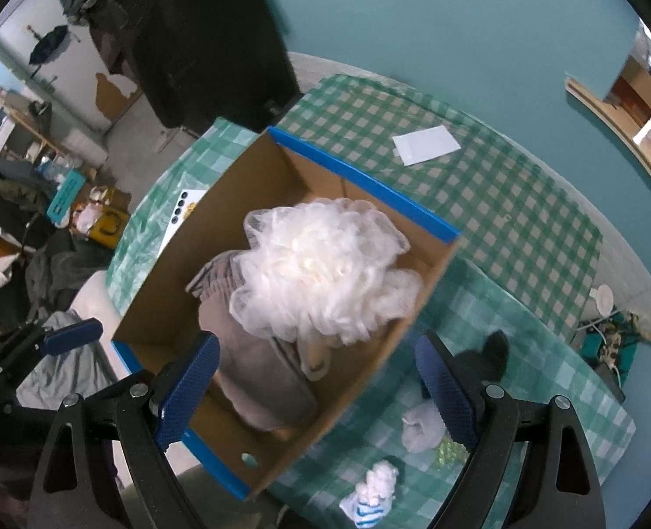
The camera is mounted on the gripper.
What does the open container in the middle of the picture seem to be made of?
It seems to be made of cardboard.
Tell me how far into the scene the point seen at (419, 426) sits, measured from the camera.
~9in
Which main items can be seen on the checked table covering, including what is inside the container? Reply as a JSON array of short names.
["cardboard box", "white mesh bath puff", "greyish-brown cloth item", "white paper", "crumpled white cloth with blue stripes"]
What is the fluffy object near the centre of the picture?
It is a white mesh bath puff.
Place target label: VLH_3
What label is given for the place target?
The place target's label is VLH_3.
